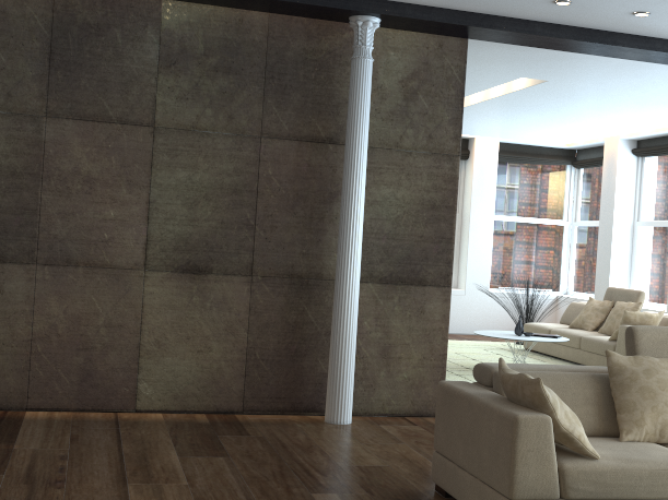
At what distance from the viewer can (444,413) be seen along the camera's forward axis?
5.03m

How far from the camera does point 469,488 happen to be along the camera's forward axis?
4.63 metres

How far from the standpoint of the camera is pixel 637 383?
16.0 feet

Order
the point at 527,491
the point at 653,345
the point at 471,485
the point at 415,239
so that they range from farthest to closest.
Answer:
1. the point at 415,239
2. the point at 653,345
3. the point at 471,485
4. the point at 527,491

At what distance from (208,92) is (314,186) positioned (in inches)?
39.8

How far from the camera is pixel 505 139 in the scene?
580 inches

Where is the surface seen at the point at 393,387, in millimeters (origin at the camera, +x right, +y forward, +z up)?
(445, 7281, -1031)

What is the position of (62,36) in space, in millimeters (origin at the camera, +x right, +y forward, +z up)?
(-1840, 6650, 1453)

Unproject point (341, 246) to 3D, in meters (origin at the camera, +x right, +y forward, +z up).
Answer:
(0.06, 6.88, 0.03)

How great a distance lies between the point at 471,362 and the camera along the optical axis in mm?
10886

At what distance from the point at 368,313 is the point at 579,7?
8.69ft

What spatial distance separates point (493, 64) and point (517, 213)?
6.66 meters

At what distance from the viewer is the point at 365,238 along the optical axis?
23.6 feet

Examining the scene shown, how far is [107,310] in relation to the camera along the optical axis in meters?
6.77

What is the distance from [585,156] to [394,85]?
8.53m

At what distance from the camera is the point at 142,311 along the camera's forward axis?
6.83 metres

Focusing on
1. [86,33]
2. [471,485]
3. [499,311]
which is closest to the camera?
[471,485]

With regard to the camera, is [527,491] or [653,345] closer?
[527,491]

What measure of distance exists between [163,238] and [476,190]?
28.0 feet

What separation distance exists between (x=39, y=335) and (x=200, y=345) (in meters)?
1.09

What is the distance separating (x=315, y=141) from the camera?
23.3 feet

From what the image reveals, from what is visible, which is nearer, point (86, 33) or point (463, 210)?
point (86, 33)

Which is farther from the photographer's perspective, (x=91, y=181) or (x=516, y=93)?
(x=516, y=93)
